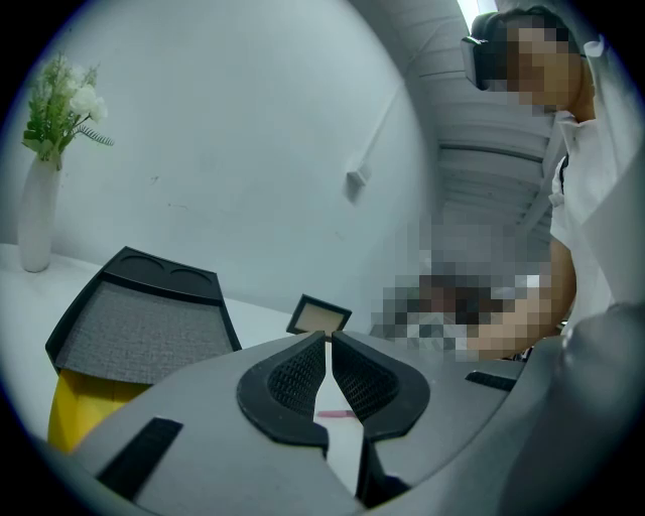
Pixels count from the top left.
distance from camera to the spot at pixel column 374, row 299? 112.6 cm
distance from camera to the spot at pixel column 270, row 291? 49.5 cm
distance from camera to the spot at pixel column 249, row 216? 37.7 cm
